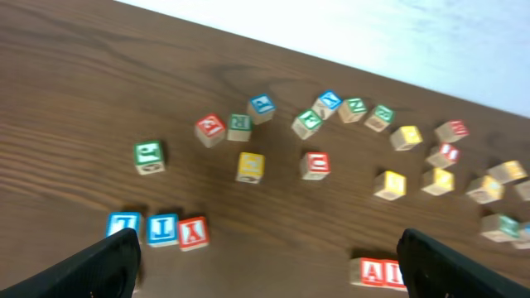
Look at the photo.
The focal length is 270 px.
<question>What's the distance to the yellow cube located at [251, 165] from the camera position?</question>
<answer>13.8 inches</answer>
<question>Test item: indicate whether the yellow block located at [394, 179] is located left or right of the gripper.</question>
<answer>right</answer>
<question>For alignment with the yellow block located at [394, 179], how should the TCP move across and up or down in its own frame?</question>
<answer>right by 7.3 inches, down by 5.4 inches</answer>
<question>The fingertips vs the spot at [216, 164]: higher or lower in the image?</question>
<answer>lower</answer>
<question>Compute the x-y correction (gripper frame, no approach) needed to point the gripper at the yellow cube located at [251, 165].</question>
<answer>left by 0.8 inches, down by 4.0 inches</answer>
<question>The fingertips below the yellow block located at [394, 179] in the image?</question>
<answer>yes</answer>
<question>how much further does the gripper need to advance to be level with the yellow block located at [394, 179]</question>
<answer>10.2 inches</answer>
